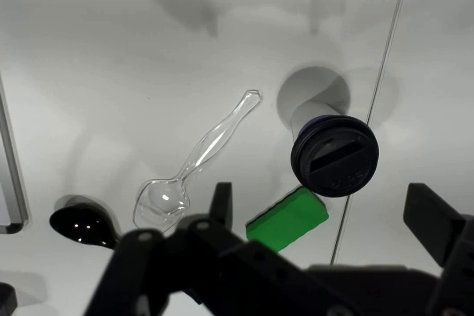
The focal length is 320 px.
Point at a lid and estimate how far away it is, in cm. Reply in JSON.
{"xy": [336, 160], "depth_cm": 27.7}
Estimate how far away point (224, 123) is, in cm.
36.9
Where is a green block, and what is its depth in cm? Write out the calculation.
Location: (288, 219)
Edges: (274, 204), (298, 238)
Apparent size = √((298 − 274)² + (238 − 204)²) = 42 px
True size ≈ 5.8 cm
Depth = focal length × true size / apparent size = 320 × 5.8 / 42 = 44.2 cm
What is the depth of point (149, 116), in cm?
35.7
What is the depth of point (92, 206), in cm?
39.9
